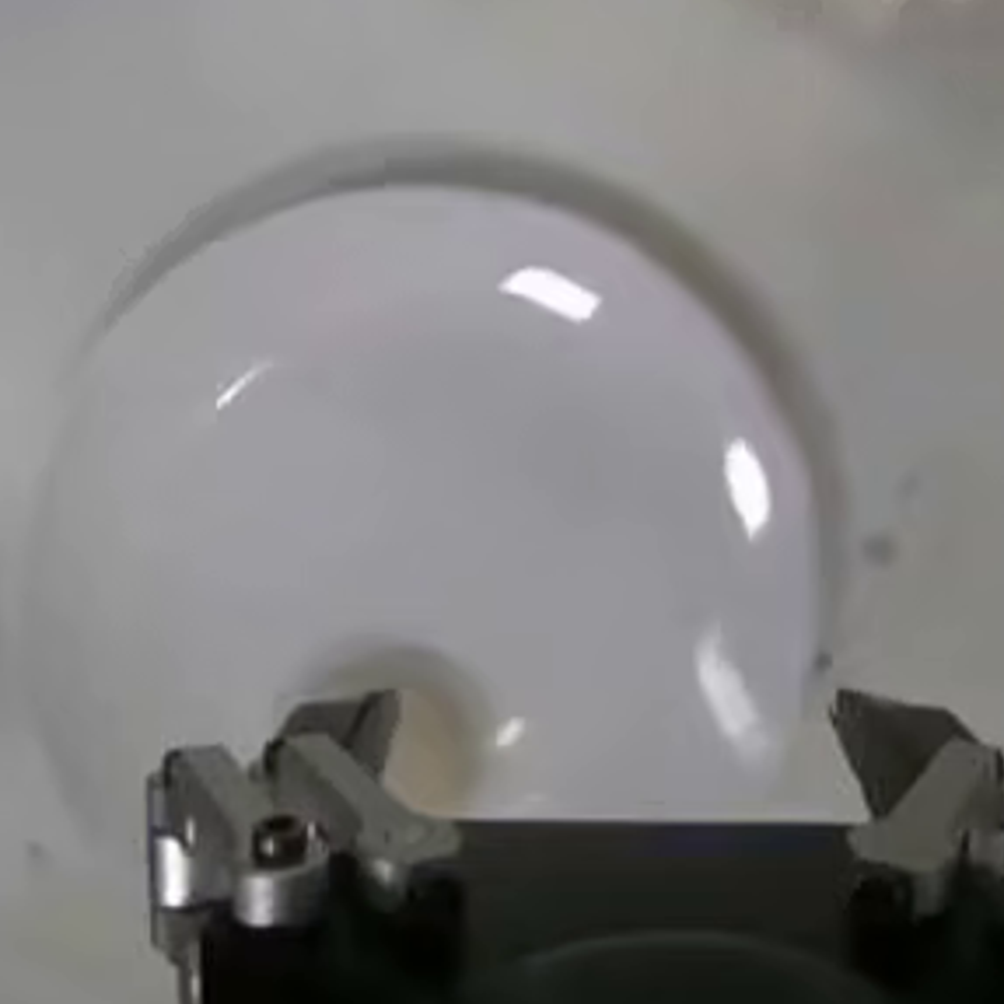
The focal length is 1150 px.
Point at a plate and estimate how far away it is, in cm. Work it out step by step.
Location: (418, 463)
Endpoints: (50, 502), (813, 502)
Size in the image = 813 − 50 = 763 px
True size ≈ 30.7 cm
Distance = focal length × true size ÷ size in the image = 1150 × 30.7 ÷ 763 = 46.3 cm
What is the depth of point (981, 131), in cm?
49.1
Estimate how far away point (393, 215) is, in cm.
44.4
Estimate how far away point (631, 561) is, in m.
0.476
